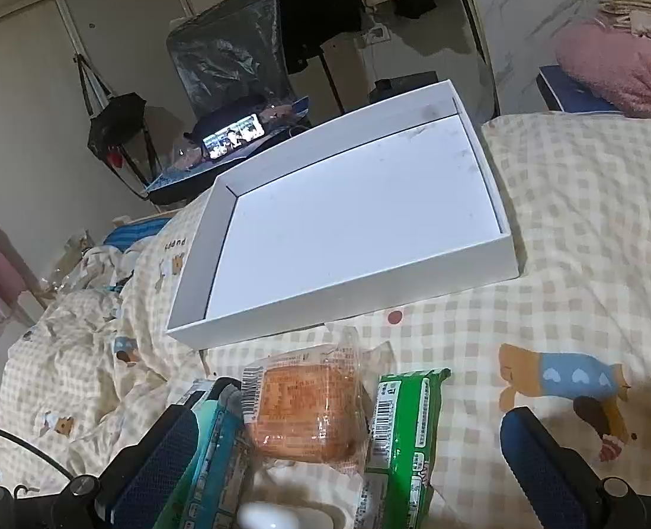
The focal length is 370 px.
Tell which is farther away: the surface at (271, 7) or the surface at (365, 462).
surface at (271, 7)
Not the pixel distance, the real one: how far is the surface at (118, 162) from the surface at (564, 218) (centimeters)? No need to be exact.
164
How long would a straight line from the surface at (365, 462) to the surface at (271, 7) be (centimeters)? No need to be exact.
125
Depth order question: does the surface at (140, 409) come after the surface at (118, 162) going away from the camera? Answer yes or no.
no
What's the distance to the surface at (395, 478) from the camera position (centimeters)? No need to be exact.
14
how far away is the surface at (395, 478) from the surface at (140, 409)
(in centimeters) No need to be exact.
26
